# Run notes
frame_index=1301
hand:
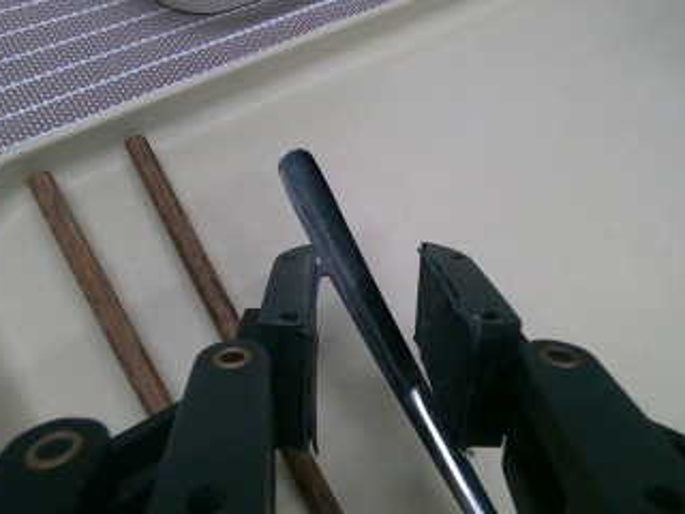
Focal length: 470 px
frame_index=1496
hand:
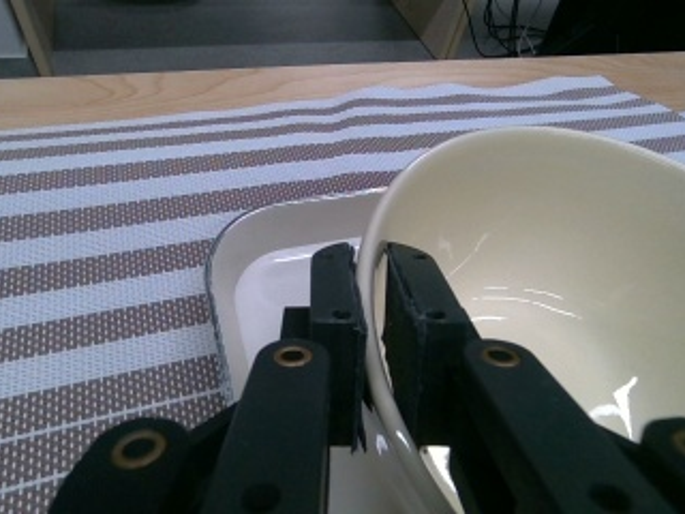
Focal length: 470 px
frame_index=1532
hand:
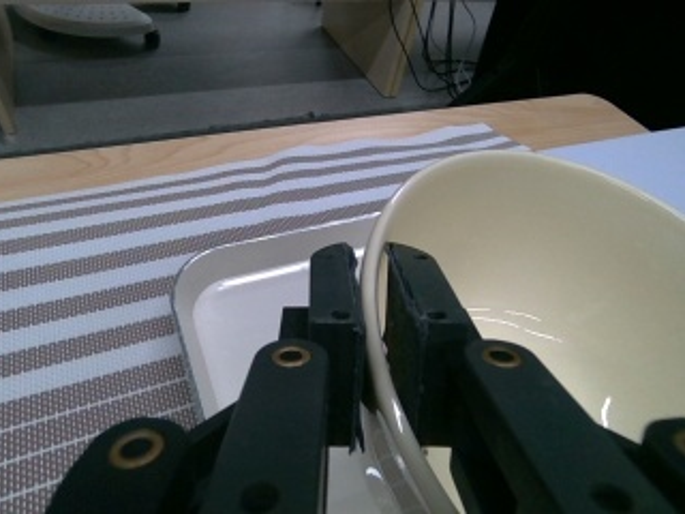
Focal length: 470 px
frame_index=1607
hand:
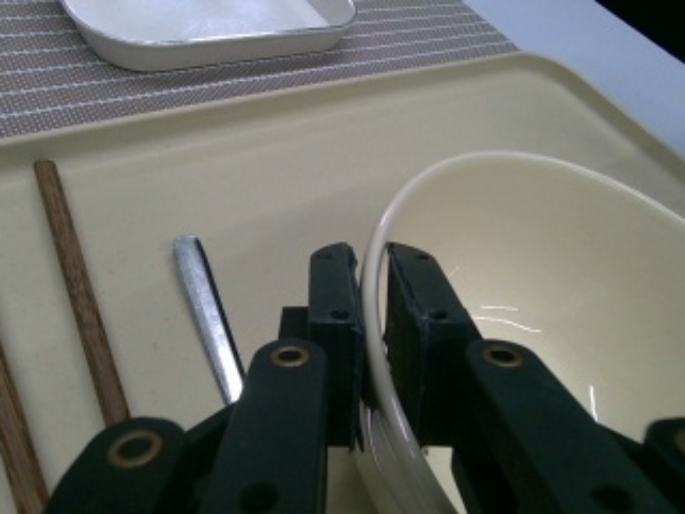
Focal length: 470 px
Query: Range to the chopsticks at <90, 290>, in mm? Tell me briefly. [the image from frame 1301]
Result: About 118mm.
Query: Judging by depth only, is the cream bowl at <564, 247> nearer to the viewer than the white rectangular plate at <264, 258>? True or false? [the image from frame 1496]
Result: True.
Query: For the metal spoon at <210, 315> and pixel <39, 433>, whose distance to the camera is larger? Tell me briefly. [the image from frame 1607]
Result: That's the metal spoon at <210, 315>.
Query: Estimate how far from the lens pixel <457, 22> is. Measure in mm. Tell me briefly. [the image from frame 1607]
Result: Roughly 340mm.
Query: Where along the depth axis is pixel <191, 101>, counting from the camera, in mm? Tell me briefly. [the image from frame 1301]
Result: It's 149mm away.
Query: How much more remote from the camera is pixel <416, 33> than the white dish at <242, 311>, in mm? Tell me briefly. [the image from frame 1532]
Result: About 1266mm further away.
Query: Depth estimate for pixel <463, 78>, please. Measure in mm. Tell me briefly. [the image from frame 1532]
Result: Its depth is about 1735mm.
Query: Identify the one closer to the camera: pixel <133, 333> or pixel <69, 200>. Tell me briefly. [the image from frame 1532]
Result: Going with pixel <133, 333>.
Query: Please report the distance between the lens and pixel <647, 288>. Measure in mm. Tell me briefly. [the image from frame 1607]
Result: The depth is 133mm.
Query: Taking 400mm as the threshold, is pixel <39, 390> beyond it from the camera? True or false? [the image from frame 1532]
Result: False.
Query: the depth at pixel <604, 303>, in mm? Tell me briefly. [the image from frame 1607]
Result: 144mm.
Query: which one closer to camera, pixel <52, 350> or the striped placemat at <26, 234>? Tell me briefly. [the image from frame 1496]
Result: Pixel <52, 350>, it seems.
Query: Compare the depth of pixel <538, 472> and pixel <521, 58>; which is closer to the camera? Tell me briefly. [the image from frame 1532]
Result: Looks like pixel <538, 472>.
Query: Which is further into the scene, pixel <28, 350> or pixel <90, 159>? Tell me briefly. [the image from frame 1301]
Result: pixel <90, 159>
